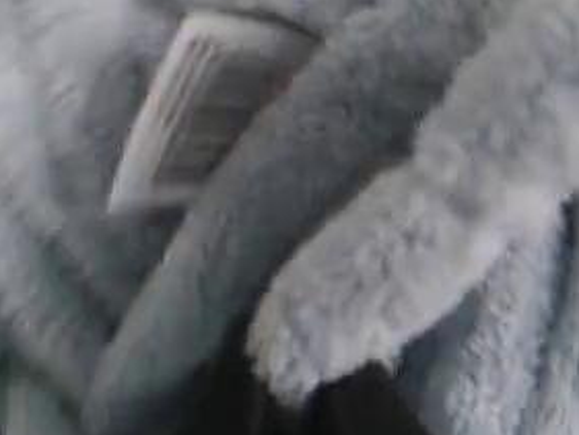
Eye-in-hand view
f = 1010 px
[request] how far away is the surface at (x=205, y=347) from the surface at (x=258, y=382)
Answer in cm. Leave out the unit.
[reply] 1.6
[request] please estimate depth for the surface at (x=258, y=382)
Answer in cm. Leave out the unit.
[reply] 10.0
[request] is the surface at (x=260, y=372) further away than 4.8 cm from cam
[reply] Yes
